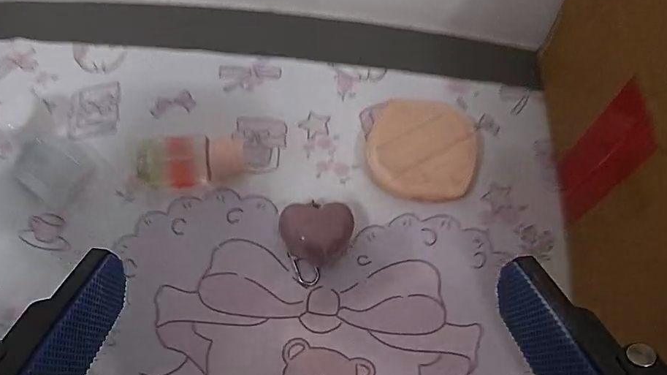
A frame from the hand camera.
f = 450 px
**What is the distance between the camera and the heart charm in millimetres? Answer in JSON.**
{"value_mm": 207}

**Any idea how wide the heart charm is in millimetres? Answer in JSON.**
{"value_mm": 34}

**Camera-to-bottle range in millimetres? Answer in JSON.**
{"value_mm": 227}

